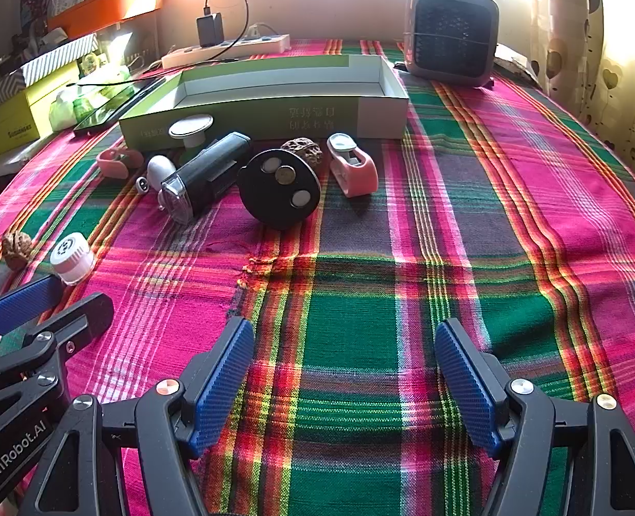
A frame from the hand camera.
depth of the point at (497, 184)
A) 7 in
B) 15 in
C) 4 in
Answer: A
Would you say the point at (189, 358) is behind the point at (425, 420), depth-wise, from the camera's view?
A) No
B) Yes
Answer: B
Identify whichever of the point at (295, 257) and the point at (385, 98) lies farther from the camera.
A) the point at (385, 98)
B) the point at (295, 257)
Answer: A
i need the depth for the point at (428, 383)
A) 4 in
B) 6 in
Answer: A
